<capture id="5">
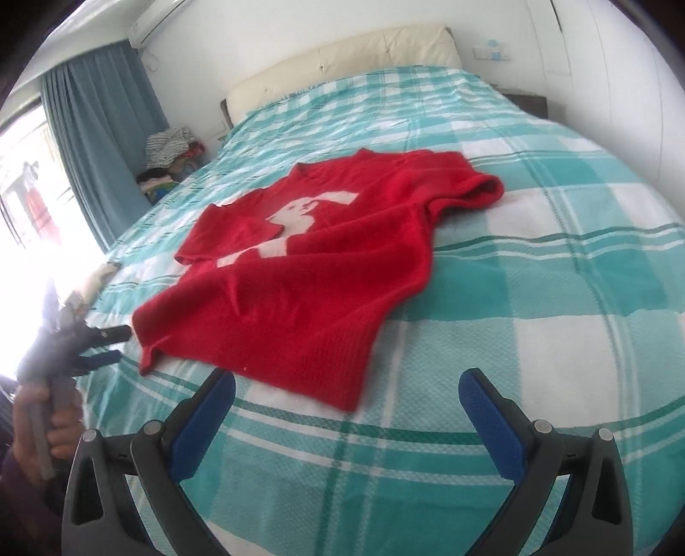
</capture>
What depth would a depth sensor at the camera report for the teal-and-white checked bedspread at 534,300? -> 15.1 centimeters.
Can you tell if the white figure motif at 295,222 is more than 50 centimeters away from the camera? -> No.
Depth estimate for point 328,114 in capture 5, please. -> 110.0 centimeters.
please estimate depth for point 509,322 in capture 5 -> 14.7 centimeters.
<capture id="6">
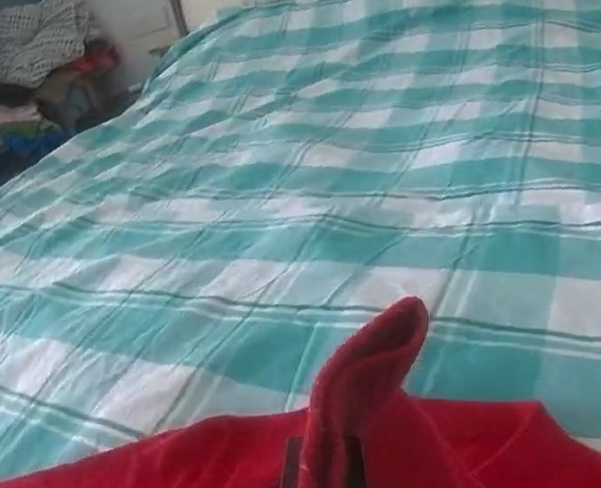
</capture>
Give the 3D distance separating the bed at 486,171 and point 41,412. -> 58.5 centimeters.
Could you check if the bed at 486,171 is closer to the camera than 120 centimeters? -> Yes.
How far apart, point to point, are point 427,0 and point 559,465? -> 117.0 centimeters.
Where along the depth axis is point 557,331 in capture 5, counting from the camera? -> 12.8 centimeters.
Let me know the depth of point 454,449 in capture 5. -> 10.9 centimeters.
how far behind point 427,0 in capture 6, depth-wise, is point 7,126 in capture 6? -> 70.6 centimeters.
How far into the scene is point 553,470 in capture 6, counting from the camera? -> 26.4 centimeters.
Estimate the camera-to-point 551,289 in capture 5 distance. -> 15.0 centimeters.
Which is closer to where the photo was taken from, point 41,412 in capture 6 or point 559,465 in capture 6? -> Point 559,465 in capture 6.
